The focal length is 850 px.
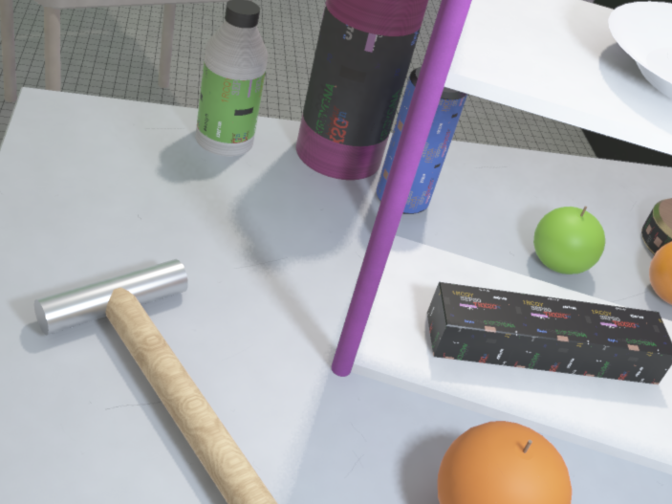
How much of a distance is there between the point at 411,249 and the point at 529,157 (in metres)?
0.25

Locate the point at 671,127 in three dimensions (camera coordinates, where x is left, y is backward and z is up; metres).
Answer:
(-0.189, -0.480, 0.070)

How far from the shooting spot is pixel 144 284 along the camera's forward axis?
2.072 ft

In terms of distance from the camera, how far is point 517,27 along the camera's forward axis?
0.54m

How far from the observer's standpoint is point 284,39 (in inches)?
99.19

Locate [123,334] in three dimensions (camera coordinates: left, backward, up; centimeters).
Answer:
(15.0, -60.0, -5.8)

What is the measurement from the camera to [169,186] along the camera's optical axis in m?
0.76

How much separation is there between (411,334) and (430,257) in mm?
101

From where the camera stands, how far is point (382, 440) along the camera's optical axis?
0.60 metres

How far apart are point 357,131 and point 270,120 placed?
0.13 meters

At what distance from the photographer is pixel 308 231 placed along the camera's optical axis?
2.479 ft

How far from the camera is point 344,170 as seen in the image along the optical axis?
82.0 cm

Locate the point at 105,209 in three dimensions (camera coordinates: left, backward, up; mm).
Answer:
(196, -722, 36)

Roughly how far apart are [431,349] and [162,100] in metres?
1.63

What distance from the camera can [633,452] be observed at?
0.62 meters

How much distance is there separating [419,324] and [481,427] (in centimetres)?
15.2

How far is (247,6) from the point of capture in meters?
0.75
